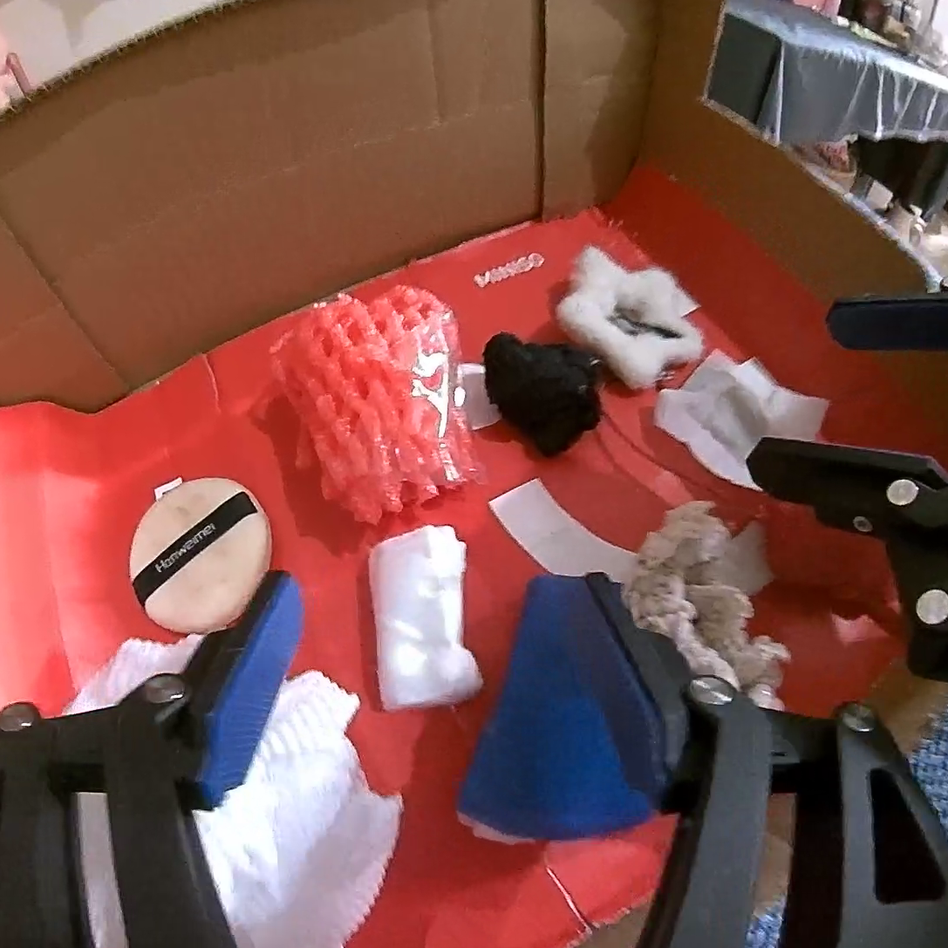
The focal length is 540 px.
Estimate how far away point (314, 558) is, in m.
0.168
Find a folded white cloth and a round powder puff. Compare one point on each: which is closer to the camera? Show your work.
Folded white cloth: pixel (421, 630), depth ≈ 13.5 cm
Round powder puff: pixel (199, 556), depth ≈ 16.0 cm
Comparison: 13.5 < 16.0
Answer: folded white cloth
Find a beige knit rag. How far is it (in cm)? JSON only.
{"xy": [700, 596], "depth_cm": 13.6}
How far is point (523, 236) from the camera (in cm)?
24.2
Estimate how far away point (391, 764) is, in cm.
13.4
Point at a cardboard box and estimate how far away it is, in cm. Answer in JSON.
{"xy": [308, 151], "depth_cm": 17.0}
